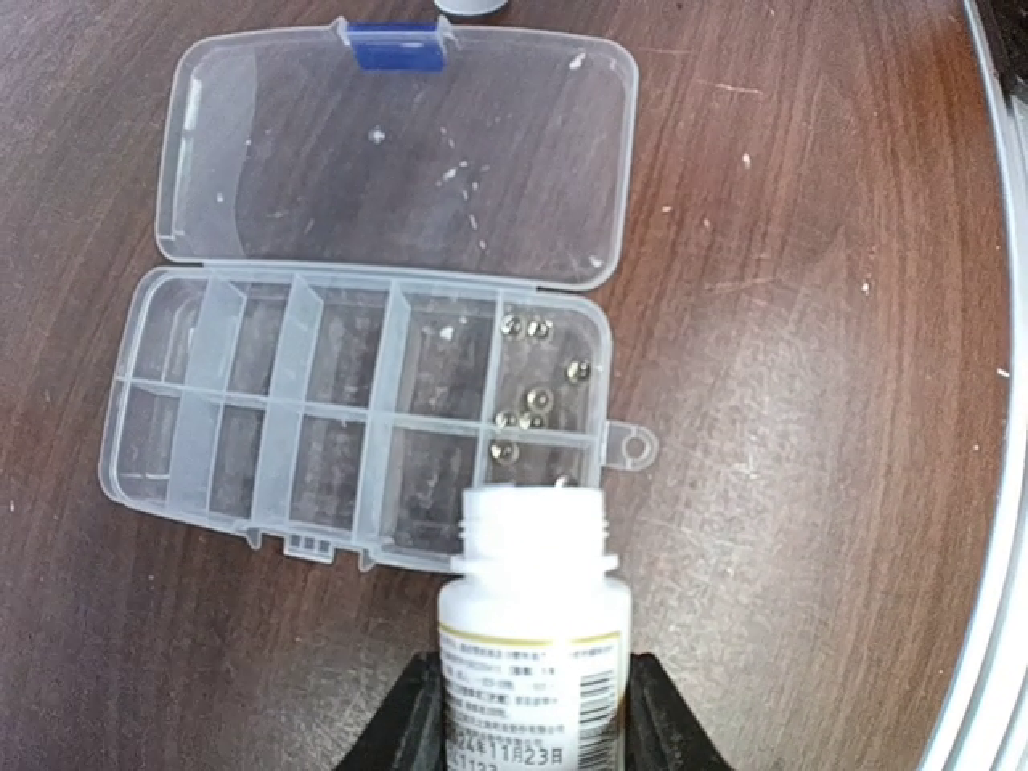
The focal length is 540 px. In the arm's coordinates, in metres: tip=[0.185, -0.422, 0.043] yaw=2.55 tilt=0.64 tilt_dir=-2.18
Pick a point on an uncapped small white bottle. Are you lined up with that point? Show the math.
Uncapped small white bottle: pixel (532, 595)
Going straight down, the gripper lands at: (534, 682)
Gap right in the picture ≈ 0.000 m
Gap up in the picture ≈ 0.020 m
Picture right, in the arm's axes = (cos(yaw), sin(yaw)) = (cos(2.55), sin(2.55)) = (-0.830, 0.558)
Picture up, in the arm's axes = (-sin(yaw), cos(yaw)) = (-0.558, -0.830)
Move = gap right × picture right + gap up × picture up = 0.000 × (-0.830, 0.558) + 0.020 × (-0.558, -0.830) = (-0.011, -0.017) m
Target = tip + move = (0.185, -0.422) + (-0.011, -0.017) = (0.174, -0.439) m
Distance to move = √((-0.011)² + (-0.017)²) = 0.02025 m
Lined up (within 0.02 m)? 0.02025 ≥ 0.02, so no
